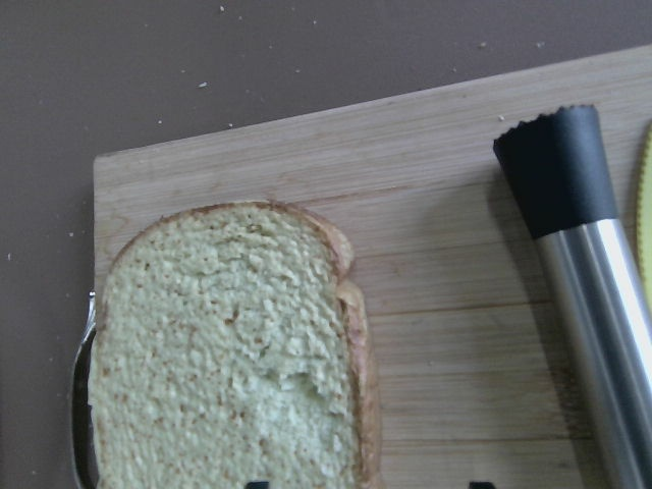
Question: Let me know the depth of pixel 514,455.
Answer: About 157 millimeters.

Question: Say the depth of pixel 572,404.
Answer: About 154 millimeters.

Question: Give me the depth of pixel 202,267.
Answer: About 178 millimeters.

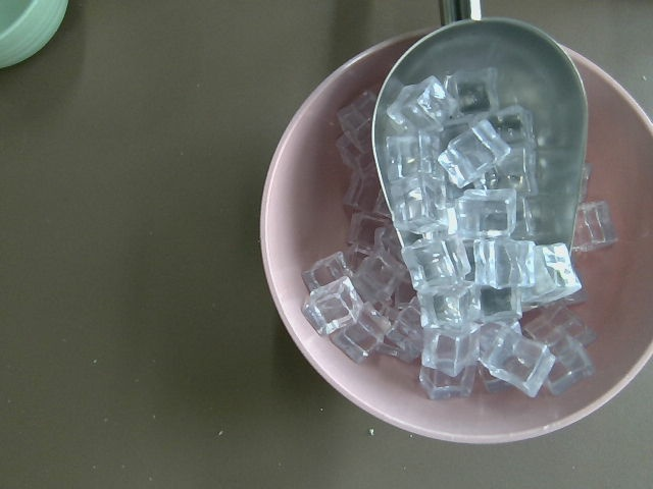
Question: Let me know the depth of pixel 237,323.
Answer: About 318 millimeters.

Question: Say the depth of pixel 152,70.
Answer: About 341 millimeters.

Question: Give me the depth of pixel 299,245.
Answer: About 267 millimeters.

